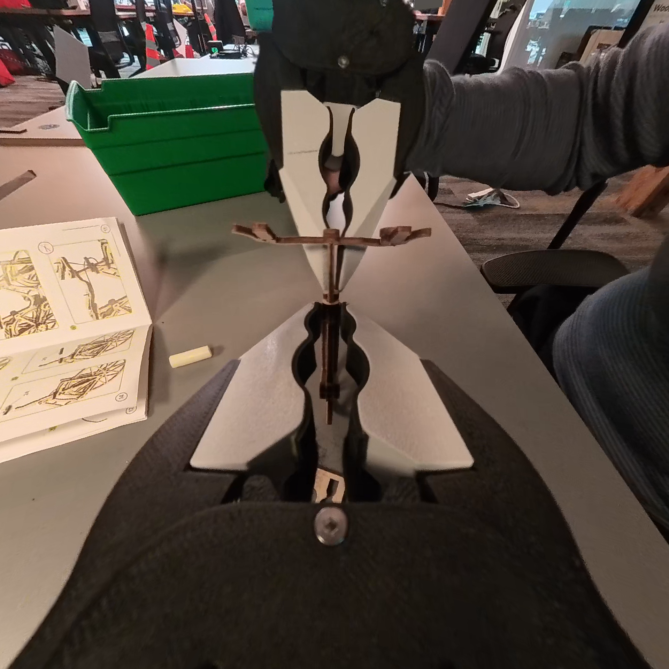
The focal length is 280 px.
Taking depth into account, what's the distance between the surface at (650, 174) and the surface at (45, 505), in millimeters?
2886
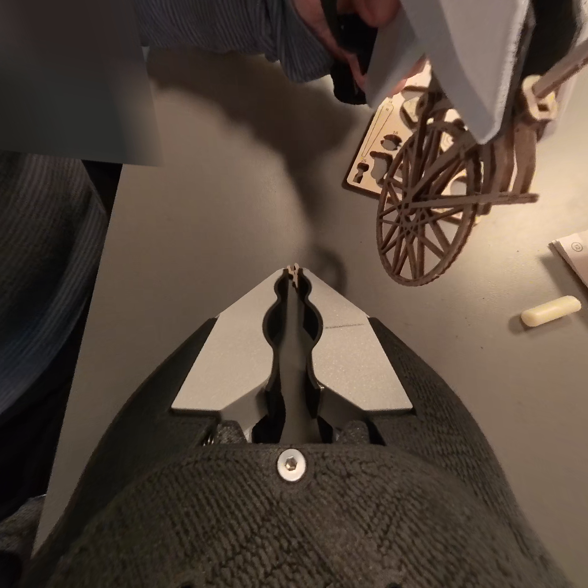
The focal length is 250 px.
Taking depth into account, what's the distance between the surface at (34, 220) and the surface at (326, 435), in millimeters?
244
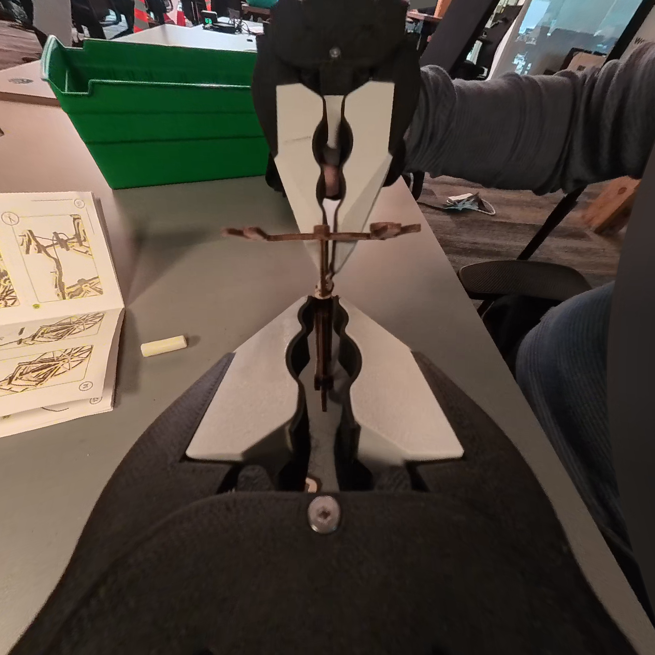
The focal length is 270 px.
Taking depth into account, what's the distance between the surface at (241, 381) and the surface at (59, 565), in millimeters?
140
